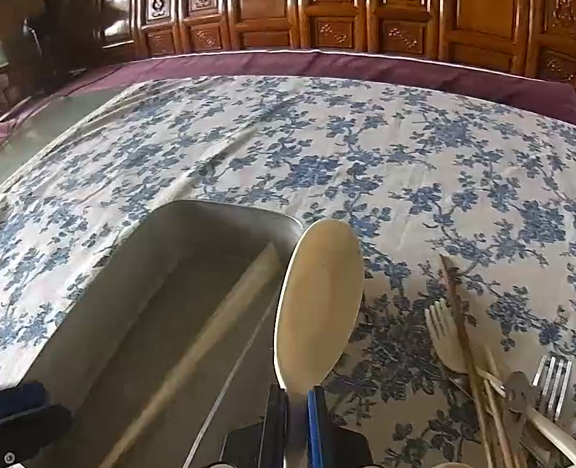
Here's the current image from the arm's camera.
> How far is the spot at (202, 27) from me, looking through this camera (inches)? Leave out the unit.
51.7
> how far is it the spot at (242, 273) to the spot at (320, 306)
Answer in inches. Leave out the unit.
6.1
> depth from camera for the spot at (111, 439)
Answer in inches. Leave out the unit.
7.9
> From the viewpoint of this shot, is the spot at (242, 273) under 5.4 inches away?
no
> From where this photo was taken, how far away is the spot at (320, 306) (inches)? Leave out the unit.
5.4
